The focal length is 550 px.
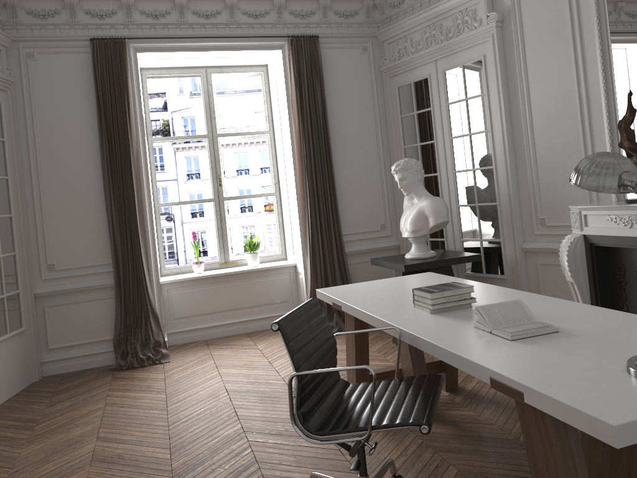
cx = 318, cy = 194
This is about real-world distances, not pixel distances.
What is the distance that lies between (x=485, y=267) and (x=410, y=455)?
8.56ft

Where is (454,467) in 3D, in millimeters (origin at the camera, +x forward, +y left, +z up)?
(2713, -671, -1345)

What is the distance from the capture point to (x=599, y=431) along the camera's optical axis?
142cm

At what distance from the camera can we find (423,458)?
283 centimetres

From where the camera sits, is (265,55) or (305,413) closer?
(305,413)

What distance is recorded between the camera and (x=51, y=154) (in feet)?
17.1

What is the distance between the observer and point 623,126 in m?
3.66

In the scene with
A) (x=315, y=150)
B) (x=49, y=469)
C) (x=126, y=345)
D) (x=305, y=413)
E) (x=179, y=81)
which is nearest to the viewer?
(x=305, y=413)

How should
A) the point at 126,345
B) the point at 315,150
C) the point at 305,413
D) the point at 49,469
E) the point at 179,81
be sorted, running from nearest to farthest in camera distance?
the point at 305,413, the point at 49,469, the point at 126,345, the point at 315,150, the point at 179,81

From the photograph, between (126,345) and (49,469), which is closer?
(49,469)

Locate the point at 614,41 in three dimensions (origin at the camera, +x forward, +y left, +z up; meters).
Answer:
(3.94, -2.12, 1.09)

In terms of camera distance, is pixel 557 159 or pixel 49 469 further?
pixel 557 159

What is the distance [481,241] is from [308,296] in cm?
184

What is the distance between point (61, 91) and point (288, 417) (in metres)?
3.73

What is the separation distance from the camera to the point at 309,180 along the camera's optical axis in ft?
19.0

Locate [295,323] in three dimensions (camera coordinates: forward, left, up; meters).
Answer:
(2.26, 0.09, -0.53)

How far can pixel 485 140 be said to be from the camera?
503 centimetres

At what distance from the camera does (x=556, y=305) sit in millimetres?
2666

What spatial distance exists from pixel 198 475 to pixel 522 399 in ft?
6.29

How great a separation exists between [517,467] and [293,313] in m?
1.38

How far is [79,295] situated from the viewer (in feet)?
17.2

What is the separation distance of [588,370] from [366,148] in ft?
14.8

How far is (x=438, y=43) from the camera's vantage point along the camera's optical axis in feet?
17.7
